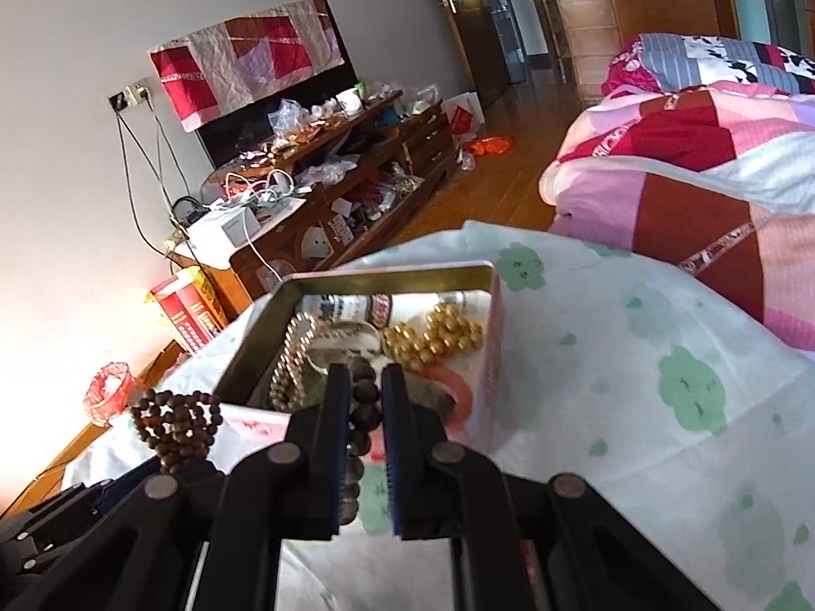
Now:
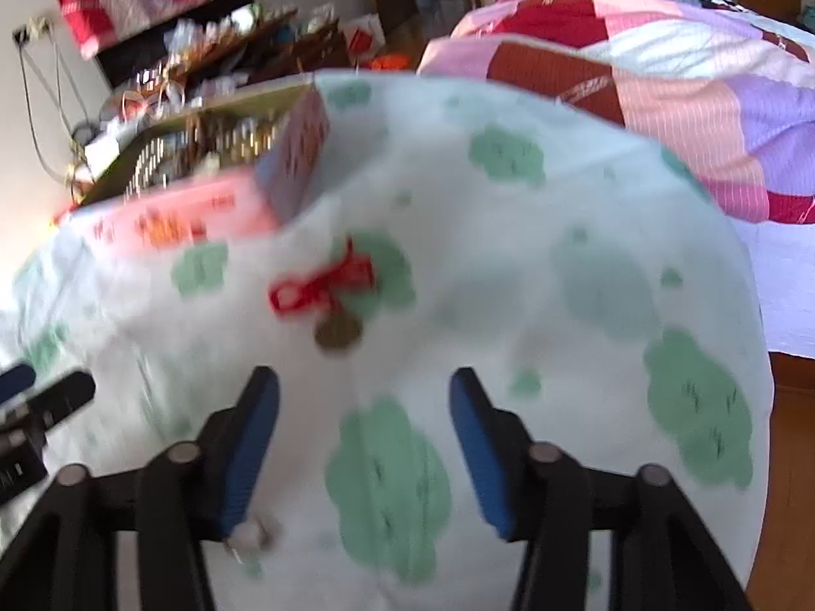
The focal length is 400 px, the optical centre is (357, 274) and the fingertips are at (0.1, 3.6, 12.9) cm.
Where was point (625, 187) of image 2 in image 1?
[787, 432]
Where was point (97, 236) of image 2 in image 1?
[247, 427]
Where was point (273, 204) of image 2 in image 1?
[473, 446]
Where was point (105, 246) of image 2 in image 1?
[255, 432]
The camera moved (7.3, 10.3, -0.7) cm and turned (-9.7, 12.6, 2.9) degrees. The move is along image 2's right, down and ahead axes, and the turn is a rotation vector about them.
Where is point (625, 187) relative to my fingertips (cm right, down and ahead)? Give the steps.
Same point in image 1: (787, 432)
Lens distortion: too large to triangulate
Depth ≈ 17.8 cm
Right of the camera ≈ 14.6 cm
Down from the camera ≈ -4.7 cm
Offset = (right, down, depth) − fingertips = (14.6, -4.7, 17.8) − (0.1, 3.6, 12.9) = (14.5, -8.3, 4.9) cm
Would closing now pinch that exact spot? no
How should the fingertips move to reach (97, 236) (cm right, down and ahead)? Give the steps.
Same point in image 1: (247, 427)
Lens distortion: too large to triangulate
Depth ≈ 27.0 cm
Right of the camera ≈ -20.9 cm
Down from the camera ≈ -3.0 cm
Offset = (right, down, depth) − fingertips = (-20.9, -3.0, 27.0) − (0.1, 3.6, 12.9) = (-21.0, -6.6, 14.1) cm
Would closing now pinch that exact spot? no
